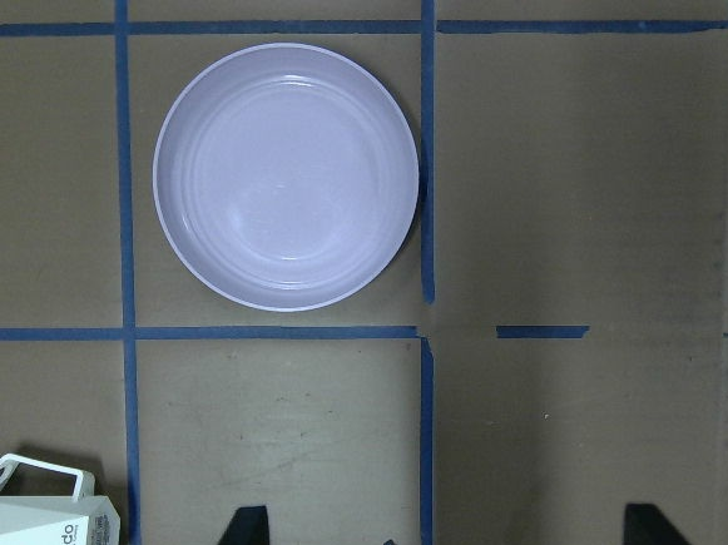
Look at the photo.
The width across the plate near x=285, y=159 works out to 20.2 centimetres.
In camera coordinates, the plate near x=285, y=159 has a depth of 45.4 centimetres.
